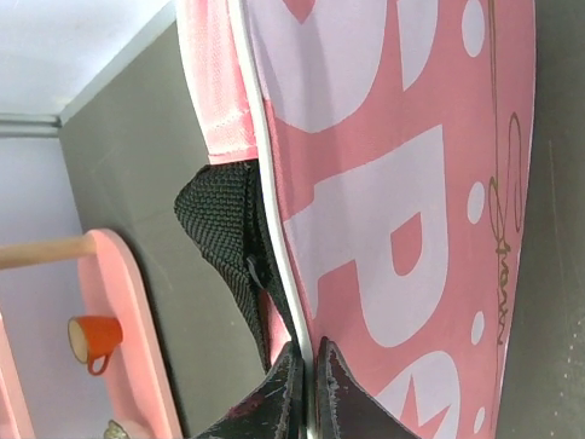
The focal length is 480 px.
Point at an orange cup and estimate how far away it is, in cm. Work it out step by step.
Position in the image: (93, 334)
Opposite edges: (95, 316), (95, 375)
Apparent span = 375 − 316 = 59 px
Physical span ≈ 8.4 cm
Distance from the camera = focal length × physical span ÷ apparent span = 480 × 8.4 ÷ 59 = 68.3 cm
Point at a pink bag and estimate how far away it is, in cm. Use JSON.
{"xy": [381, 104], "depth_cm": 15.5}
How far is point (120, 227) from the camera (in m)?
0.671
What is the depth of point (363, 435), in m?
0.078
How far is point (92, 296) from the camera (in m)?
0.713
